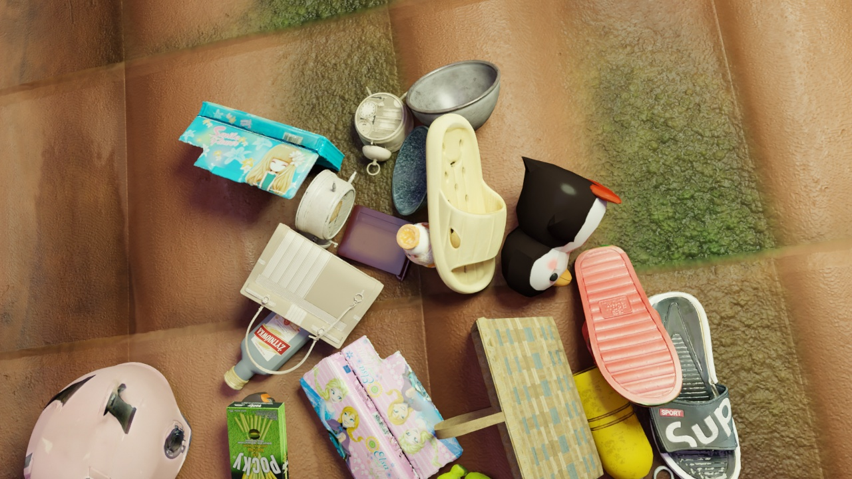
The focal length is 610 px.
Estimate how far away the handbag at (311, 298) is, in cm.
90.0
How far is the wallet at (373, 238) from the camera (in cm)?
95.8
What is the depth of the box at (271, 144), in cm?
95.1
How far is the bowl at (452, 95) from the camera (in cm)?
92.3
